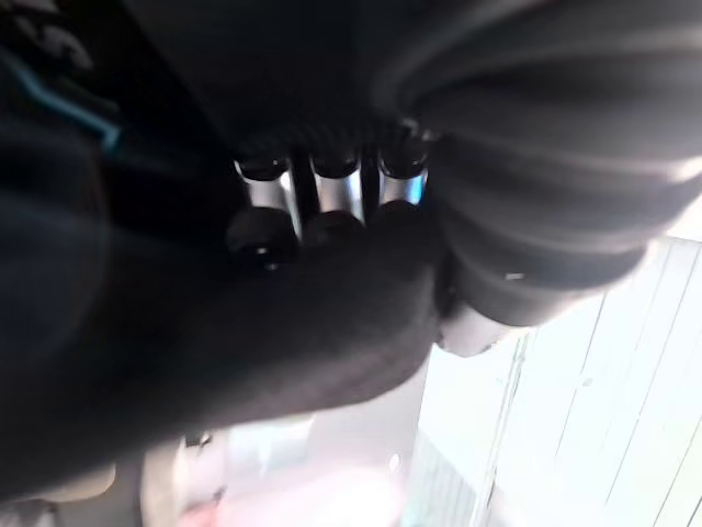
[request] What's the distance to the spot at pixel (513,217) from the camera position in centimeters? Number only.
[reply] 6.3
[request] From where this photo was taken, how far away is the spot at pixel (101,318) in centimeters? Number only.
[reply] 8.2
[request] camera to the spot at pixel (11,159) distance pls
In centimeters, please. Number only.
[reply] 9.6
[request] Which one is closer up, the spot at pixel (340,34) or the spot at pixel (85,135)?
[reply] spot at pixel (340,34)
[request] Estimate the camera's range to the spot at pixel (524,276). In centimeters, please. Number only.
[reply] 6.9
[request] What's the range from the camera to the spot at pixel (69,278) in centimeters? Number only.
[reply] 8.7
